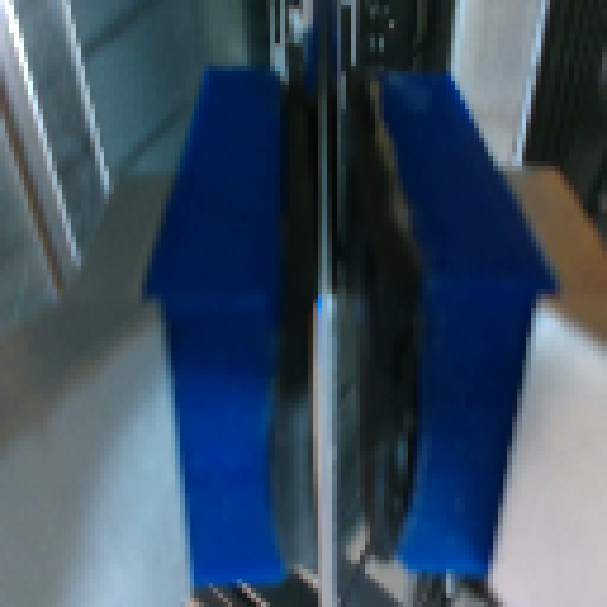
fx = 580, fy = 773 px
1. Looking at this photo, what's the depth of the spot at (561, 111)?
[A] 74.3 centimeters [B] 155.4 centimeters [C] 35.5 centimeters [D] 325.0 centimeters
[C] 35.5 centimeters
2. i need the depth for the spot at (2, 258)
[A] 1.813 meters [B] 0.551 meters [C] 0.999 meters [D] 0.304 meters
[B] 0.551 meters
